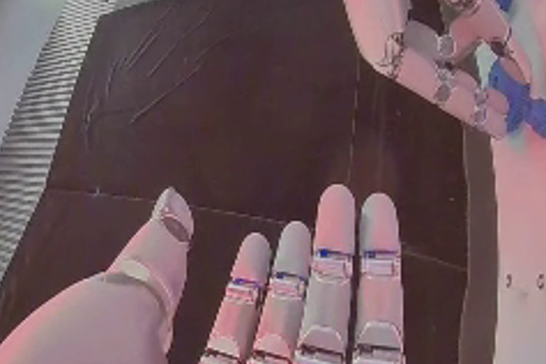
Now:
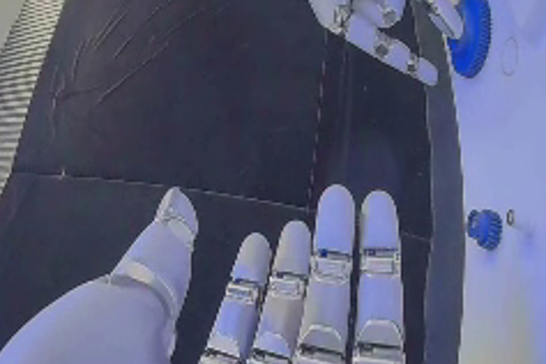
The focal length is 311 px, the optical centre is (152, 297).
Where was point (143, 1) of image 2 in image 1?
[176, 21]
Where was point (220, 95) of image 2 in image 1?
[253, 118]
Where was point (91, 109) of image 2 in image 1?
[125, 129]
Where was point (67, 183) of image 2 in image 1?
[102, 201]
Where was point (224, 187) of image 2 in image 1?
[258, 211]
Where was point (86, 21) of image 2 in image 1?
[119, 41]
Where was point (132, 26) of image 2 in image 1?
[165, 47]
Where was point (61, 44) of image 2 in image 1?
[94, 63]
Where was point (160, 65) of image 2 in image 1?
[193, 87]
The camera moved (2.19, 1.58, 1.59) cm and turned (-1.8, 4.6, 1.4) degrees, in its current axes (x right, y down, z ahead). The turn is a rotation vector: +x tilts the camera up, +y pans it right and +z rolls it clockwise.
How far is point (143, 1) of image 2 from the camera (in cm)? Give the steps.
Match in image 1: (176, 21)
Lens distortion: too large to triangulate
Estimated depth ≈ 95.1 cm
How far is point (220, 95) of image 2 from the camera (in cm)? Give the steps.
Match in image 1: (253, 118)
Lens distortion: too large to triangulate
Estimated depth ≈ 77.7 cm
